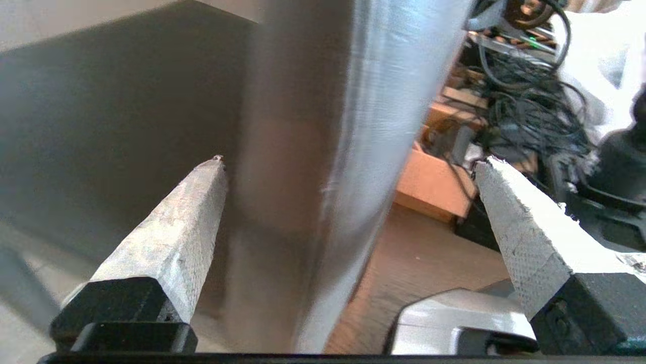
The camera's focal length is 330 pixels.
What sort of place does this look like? A cluttered indoor space
What's the distance between the spot at pixel (x=450, y=310) and the spot near (x=434, y=187)? Use cm. Use a full sentence. From the spot at pixel (x=450, y=310) to the spot near (x=434, y=187) it is 38.7 centimetres.
Distance of the spot near (x=434, y=187) from the lens? Use cm. Use a full sentence. Along the camera's viewing axis, the spot near (x=434, y=187) is 87.6 centimetres out.
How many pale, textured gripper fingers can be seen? Two
What's the camera's distance to the spot at pixel (x=451, y=317)? Use cm. Use a full sentence. The range from the camera to the spot at pixel (x=451, y=317) is 55.1 centimetres.
Compute the depth of the spot at pixel (x=595, y=196) in camera coordinates. Use cm. Use a full sentence. The scene depth at the spot at pixel (x=595, y=196) is 49.2 centimetres.
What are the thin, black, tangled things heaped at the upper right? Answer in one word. Cables
